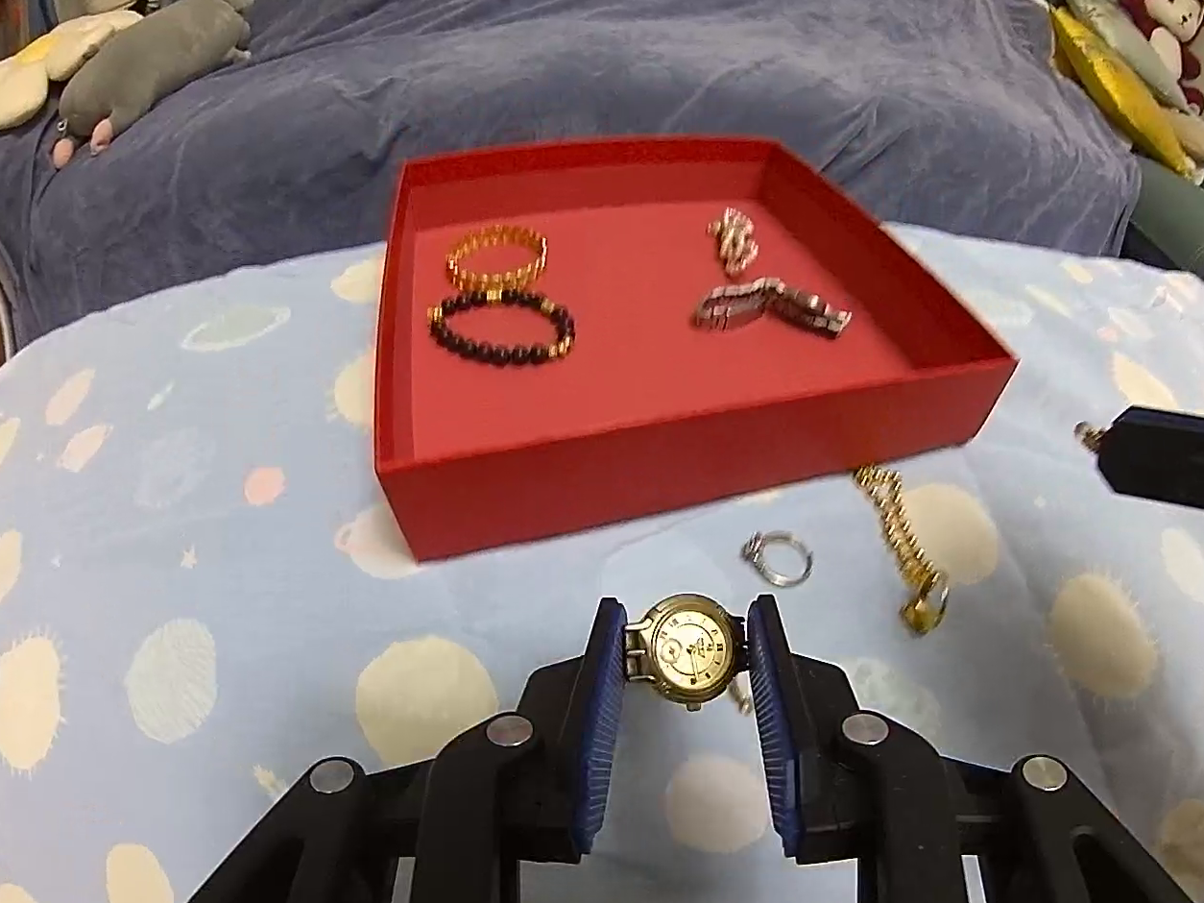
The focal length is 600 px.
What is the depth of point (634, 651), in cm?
12.1
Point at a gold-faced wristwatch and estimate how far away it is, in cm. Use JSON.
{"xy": [686, 646], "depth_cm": 12.2}
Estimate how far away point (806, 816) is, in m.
0.068
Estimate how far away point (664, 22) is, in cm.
79.9
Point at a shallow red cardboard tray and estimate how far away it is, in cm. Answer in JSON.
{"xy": [546, 469], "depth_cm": 17.0}
